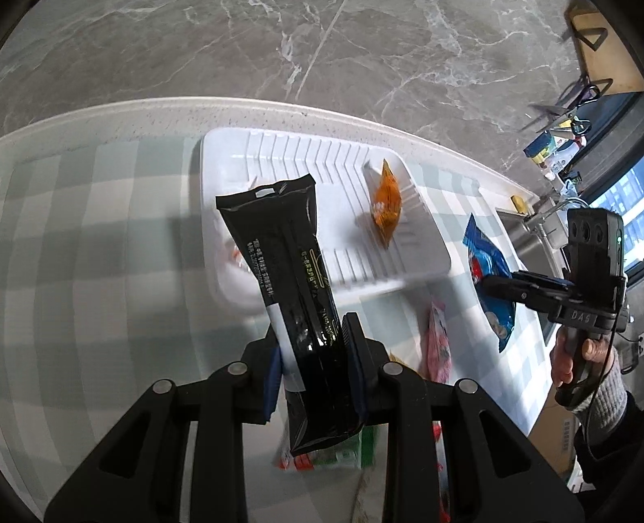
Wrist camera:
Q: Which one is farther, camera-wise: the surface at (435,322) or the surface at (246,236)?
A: the surface at (435,322)
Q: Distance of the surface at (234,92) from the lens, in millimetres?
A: 215mm
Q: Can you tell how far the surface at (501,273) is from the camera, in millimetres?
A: 177mm
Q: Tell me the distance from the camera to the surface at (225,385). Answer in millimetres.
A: 69mm
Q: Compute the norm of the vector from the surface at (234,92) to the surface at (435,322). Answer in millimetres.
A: 336mm
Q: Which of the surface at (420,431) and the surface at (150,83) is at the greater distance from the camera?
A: the surface at (150,83)
